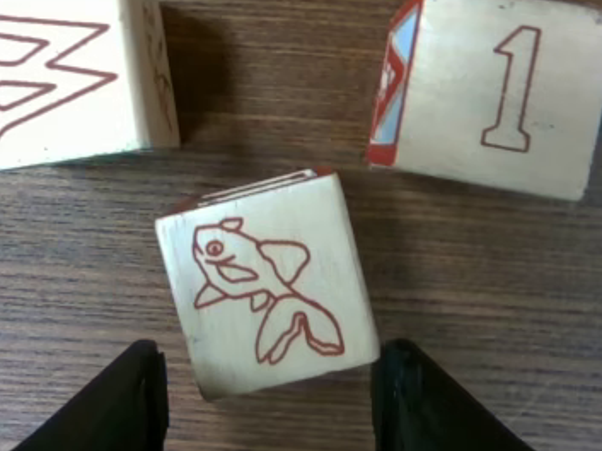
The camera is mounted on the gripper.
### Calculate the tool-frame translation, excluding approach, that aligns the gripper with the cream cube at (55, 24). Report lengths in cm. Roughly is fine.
It's 3 cm to the left and 6 cm up in the gripper's frame.

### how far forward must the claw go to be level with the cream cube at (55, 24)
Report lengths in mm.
Close to 14 mm.

